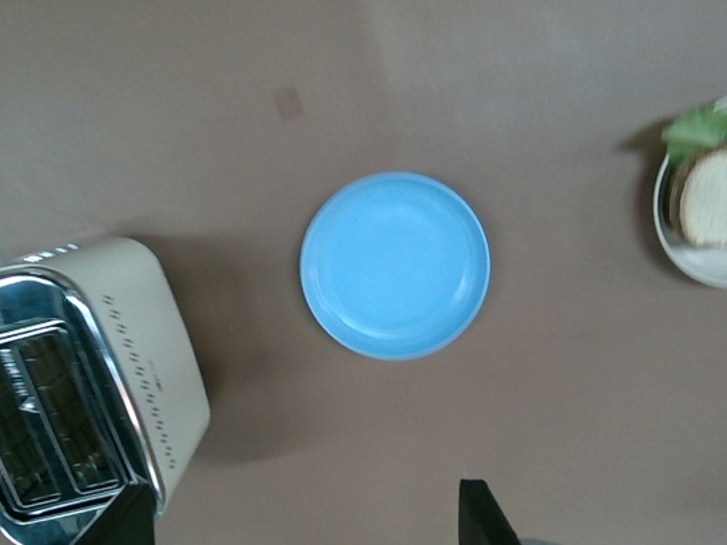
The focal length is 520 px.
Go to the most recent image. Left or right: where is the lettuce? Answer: right
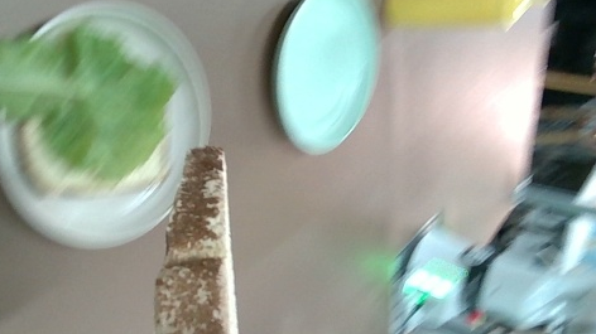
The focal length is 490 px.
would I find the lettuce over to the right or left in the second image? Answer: left
